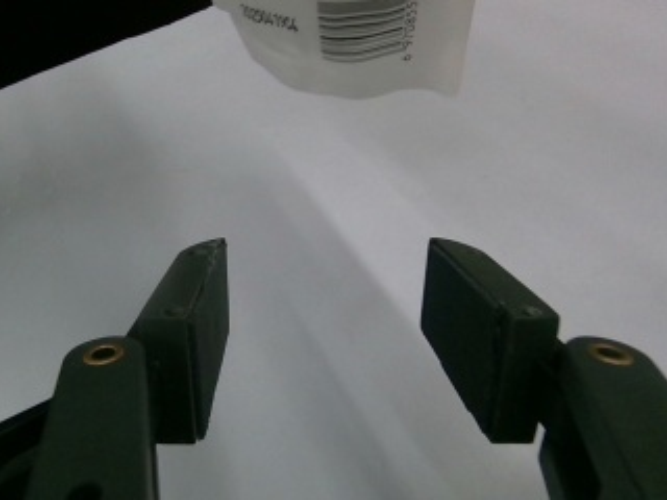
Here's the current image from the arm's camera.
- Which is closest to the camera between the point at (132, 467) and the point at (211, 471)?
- the point at (132, 467)
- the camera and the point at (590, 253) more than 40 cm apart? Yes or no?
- no
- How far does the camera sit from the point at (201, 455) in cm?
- 15.8 cm
